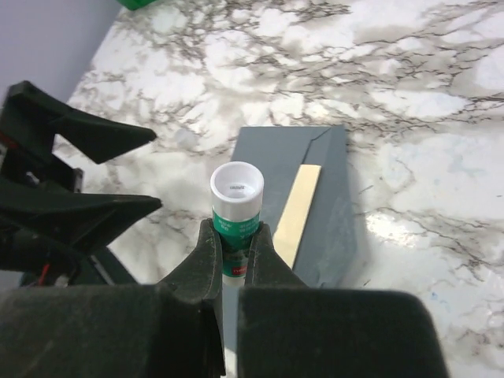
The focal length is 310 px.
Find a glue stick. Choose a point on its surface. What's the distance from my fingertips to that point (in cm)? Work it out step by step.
Where the fingertips would meet: pixel (241, 231), depth ≈ 14.9 cm
Glue stick: pixel (237, 183), depth ≈ 11.2 cm
Ahead = object depth - fingertip depth = 11.2 - 14.9 = -3.7 cm
Right of the fingertips ≈ 0.0 cm
Down from the fingertips ≈ -2.2 cm
Straight-line distance = √(ahead² + right² + down²) = √((-3.7)² + 0.0² + (-2.2)²) = 4.3 cm
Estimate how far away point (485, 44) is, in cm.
24.3
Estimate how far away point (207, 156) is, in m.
0.37
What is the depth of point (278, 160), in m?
0.31
